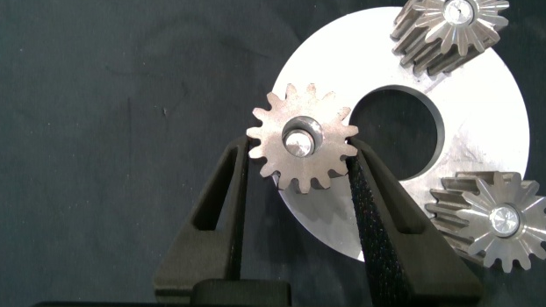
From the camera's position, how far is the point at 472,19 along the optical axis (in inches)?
4.92

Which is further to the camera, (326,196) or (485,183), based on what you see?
(326,196)

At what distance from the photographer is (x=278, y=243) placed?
6.19 inches

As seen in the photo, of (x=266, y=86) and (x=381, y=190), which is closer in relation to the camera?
(x=381, y=190)

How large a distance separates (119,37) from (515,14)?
23.2 centimetres

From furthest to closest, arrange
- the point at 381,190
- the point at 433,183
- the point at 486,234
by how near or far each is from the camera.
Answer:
the point at 433,183 → the point at 486,234 → the point at 381,190

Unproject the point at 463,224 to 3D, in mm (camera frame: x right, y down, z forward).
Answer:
(84, 32, 124)

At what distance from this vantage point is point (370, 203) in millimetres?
90

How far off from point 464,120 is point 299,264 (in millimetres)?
119

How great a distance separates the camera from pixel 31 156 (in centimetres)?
16.2

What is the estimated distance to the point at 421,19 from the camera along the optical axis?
0.128 m

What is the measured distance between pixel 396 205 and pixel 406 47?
0.323 feet

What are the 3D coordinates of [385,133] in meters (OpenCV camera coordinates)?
(0.063, -0.011, 0.159)

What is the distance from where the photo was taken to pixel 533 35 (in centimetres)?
16.3

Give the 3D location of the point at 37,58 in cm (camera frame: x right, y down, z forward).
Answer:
(-13.9, -5.6, 16.6)

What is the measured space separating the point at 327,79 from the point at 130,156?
4.68 inches

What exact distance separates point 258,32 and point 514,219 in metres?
0.157

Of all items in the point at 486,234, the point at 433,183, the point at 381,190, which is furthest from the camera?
the point at 433,183

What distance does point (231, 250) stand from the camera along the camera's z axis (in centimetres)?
7.1

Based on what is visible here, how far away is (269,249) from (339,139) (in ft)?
0.267

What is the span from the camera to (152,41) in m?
0.167

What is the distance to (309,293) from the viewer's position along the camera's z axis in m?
0.155

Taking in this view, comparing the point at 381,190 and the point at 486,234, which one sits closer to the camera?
the point at 381,190
